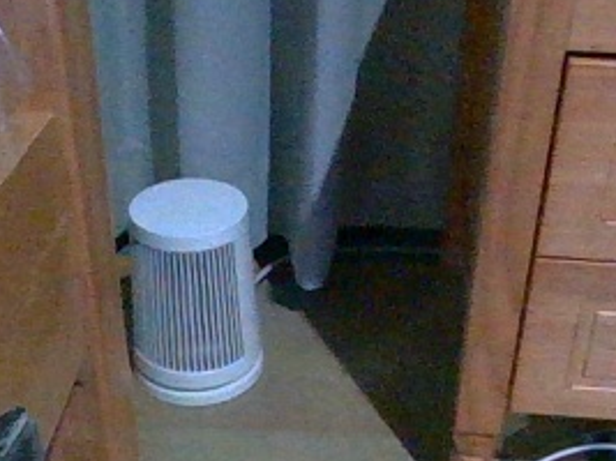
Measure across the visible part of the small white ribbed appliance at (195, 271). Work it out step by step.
Real size ~ 22.6 cm
Edge pixels: (193, 178), (199, 403)
Apparent size = sqrt((199 - 193)**2 + (403 - 178)**2) = 225 px
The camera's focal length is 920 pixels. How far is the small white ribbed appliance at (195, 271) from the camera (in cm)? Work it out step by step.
Distance = focal length * real size / apparent size = 920 * 22.6 / 225 = 92.4 cm
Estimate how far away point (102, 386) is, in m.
0.597
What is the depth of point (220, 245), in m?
0.848
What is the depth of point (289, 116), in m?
0.965
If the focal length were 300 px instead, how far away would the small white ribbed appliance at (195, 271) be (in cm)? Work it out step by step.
Distance = focal length * real size / apparent size = 300 * 22.6 / 225 = 30.1 cm
